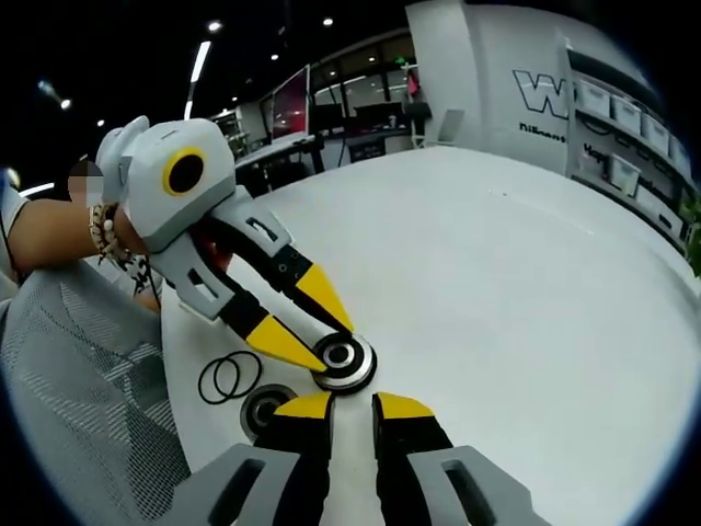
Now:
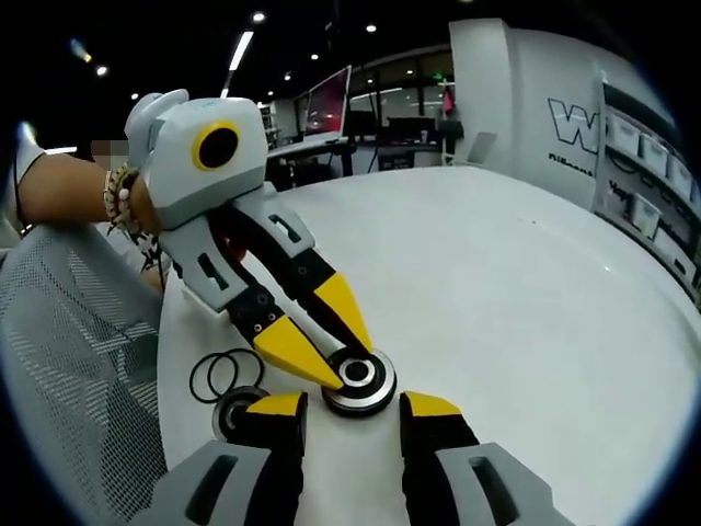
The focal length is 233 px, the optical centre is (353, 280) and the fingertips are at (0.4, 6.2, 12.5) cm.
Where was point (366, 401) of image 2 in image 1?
[348, 379]
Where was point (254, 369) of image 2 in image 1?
[254, 368]
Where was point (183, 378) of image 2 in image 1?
[192, 386]
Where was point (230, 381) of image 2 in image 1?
[234, 381]
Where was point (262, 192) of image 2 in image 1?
[235, 196]
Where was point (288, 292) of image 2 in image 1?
[274, 285]
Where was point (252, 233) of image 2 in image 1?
[234, 237]
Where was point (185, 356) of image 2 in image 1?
[190, 366]
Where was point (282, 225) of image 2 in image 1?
[259, 226]
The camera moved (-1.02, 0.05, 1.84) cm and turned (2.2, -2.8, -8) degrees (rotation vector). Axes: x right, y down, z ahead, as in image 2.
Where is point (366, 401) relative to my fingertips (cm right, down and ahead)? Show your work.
In image 1: (348, 379)
Lens distortion: too large to triangulate
Depth ≈ 10.8 cm
Right of the camera ≈ 0.7 cm
Down from the camera ≈ 6.2 cm
Offset = (right, down, depth) - fingertips = (0.7, 6.2, 10.8) - (0.4, 6.2, 12.5) = (0.3, 0.0, -1.7) cm
If I closed now, would that point be between the fingertips? yes
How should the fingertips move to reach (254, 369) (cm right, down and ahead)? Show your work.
In image 1: (254, 368)
Lens distortion: too large to triangulate
Depth ≈ 14.3 cm
Right of the camera ≈ -6.9 cm
Down from the camera ≈ 6.2 cm
Offset = (right, down, depth) - fingertips = (-6.9, 6.2, 14.3) - (0.4, 6.2, 12.5) = (-7.3, 0.0, 1.8) cm
If I closed now, would that point be between the fingertips? no
